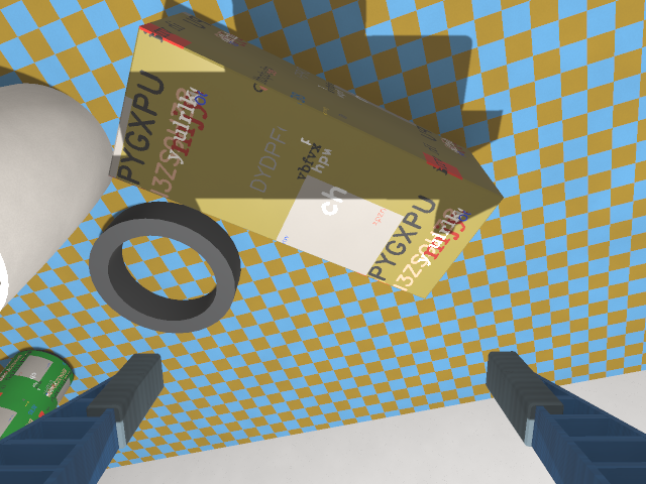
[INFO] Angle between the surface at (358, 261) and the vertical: 90 degrees
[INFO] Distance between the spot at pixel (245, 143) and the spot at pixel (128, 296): 18.3 cm
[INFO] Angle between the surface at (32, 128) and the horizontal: 88 degrees
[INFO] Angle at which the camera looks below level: 57 degrees
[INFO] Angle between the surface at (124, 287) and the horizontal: 90 degrees
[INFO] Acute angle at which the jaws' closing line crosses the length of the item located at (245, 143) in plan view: 25 degrees
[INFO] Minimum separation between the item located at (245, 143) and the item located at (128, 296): 4.3 cm
